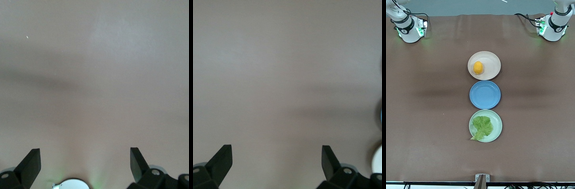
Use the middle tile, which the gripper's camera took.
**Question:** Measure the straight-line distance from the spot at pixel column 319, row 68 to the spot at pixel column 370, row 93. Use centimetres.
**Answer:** ~23.0 cm.

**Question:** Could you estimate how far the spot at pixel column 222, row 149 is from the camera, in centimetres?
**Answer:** ~13.5 cm.

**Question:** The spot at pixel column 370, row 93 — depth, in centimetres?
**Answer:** ~60.6 cm.

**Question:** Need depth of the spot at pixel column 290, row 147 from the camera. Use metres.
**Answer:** ~0.629 m.

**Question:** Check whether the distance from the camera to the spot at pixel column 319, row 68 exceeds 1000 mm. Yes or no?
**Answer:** No.

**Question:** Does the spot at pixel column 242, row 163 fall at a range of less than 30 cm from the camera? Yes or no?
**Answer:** No.

